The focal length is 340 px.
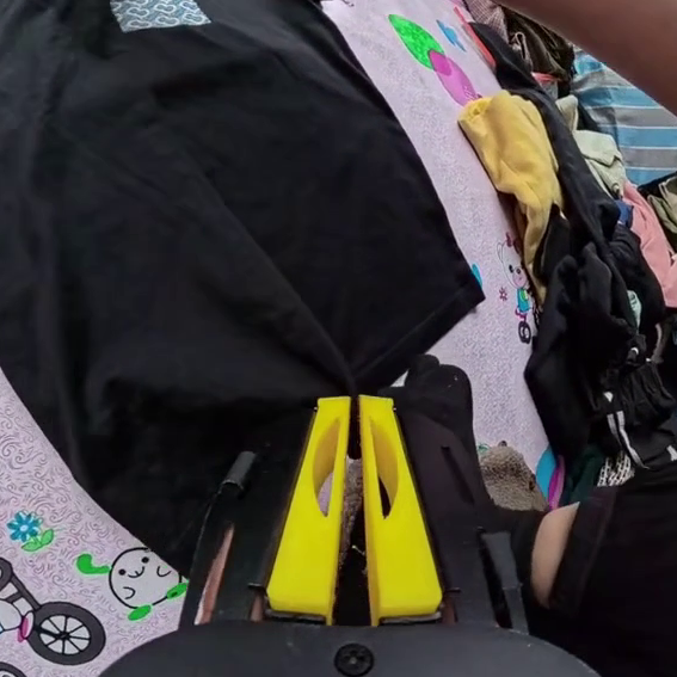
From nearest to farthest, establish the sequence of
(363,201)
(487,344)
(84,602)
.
(84,602) < (363,201) < (487,344)

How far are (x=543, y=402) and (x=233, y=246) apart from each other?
0.539 meters

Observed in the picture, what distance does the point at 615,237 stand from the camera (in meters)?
0.618

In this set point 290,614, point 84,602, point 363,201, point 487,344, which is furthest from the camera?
point 487,344

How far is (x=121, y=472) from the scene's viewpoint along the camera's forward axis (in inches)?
6.77

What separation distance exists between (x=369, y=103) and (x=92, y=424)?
1.381 ft

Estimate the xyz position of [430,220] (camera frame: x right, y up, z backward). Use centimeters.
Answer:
(10.6, 14.2, -38.3)

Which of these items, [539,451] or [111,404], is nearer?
[111,404]

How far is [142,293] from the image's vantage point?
0.652 feet

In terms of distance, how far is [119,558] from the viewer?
0.163m

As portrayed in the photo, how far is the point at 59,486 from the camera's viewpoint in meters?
0.151

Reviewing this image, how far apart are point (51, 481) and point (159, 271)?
5.97 inches

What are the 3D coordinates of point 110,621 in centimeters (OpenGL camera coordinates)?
(-16.5, -18.7, -14.5)

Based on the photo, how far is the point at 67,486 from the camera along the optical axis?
15.4cm

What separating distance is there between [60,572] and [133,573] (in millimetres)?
53

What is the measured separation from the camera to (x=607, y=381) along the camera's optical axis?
514mm

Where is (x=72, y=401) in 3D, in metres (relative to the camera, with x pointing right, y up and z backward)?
(-0.159, -0.030, -0.162)

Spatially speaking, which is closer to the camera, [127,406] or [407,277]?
[127,406]

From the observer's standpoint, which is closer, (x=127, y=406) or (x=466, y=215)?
(x=127, y=406)

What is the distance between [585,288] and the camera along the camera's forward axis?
474 millimetres

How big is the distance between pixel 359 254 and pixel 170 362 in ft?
0.632

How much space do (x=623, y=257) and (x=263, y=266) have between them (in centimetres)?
71.6

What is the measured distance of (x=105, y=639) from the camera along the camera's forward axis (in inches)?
5.42
